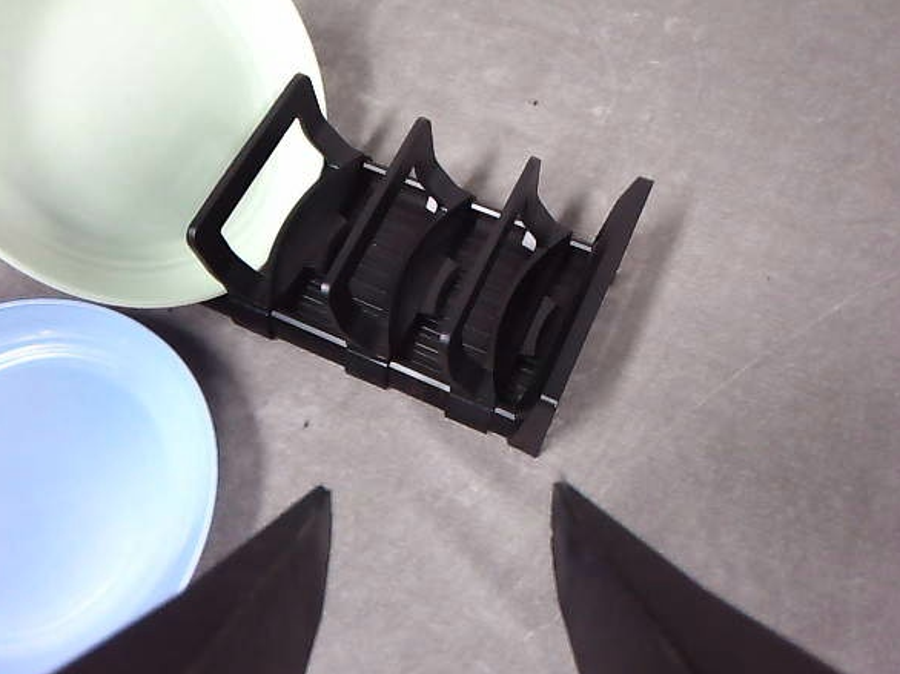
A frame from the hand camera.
Input: Before grasping the green plate at (86, 114), should you move the gripper right? Reply YES or NO.
Output: NO
Input: How far away from the viewer does the green plate at (86, 114) sit?
Output: about 0.329 m
Input: Relative to the claw's center line in the wrist camera, how far up or down is the green plate at (86, 114)?
Output: up: 0.053 m
